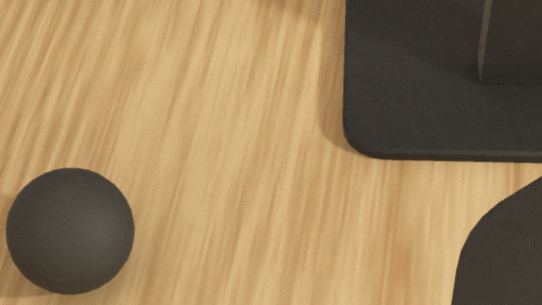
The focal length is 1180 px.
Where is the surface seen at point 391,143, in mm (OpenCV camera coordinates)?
(70, -5, 685)

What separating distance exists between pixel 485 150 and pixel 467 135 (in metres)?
0.015

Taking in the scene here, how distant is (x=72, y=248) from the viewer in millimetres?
590

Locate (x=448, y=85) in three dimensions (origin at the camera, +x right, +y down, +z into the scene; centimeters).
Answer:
(10.7, -4.0, 71.4)

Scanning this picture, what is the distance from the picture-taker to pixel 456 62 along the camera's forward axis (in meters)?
0.727

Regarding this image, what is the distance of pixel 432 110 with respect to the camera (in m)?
0.701

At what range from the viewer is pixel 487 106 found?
70.1 cm

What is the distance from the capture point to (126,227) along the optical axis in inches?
24.01

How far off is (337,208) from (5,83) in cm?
23.0

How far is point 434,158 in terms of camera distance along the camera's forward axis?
0.684 m

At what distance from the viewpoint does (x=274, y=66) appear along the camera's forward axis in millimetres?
744

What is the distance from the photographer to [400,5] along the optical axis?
2.501 ft

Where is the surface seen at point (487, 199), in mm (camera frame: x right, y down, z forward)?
(123, 27, 668)

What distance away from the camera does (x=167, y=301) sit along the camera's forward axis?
2.069ft
